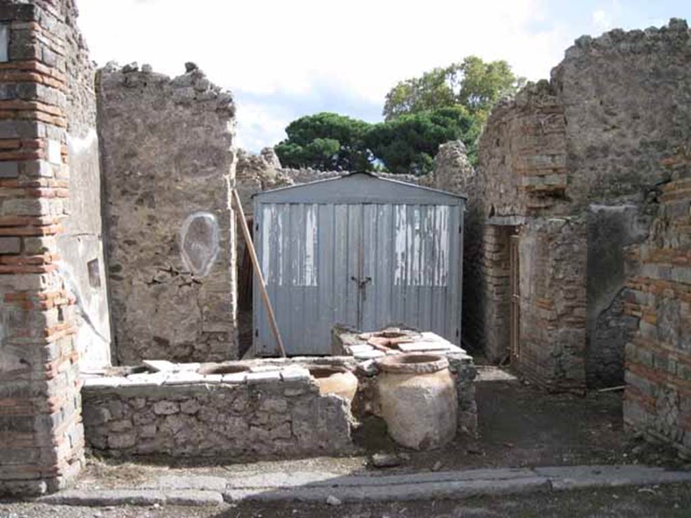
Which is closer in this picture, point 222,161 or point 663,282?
point 663,282

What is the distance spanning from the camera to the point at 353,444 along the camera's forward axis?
228 inches

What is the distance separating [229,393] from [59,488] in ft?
4.70

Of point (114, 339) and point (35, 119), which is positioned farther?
point (114, 339)

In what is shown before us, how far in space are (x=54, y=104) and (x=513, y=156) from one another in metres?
5.83

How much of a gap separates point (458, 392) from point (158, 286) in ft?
13.5

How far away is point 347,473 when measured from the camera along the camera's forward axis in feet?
17.7

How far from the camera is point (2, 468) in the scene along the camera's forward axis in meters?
4.79

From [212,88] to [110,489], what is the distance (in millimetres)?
5016

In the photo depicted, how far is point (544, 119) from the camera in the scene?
839cm

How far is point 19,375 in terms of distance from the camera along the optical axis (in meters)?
4.74

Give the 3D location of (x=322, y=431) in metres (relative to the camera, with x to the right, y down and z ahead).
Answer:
(-0.20, 1.45, 5.71)

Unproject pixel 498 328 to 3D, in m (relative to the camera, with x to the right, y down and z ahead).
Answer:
(2.17, 0.99, 9.64)

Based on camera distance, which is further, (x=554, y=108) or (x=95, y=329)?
(x=554, y=108)

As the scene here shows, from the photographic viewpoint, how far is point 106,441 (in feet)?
18.3

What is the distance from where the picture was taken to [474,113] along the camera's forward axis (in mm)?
32469

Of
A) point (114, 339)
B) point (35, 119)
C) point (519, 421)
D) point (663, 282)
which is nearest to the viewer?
point (35, 119)

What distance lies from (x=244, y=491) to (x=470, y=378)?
2.36 m

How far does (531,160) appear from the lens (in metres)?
8.41

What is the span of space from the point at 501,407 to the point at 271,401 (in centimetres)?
301

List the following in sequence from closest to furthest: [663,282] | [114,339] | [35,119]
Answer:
[35,119] → [663,282] → [114,339]

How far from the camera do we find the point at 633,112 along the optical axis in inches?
336

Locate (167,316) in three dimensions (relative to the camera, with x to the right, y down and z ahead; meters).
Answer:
(-2.23, 0.72, 8.48)
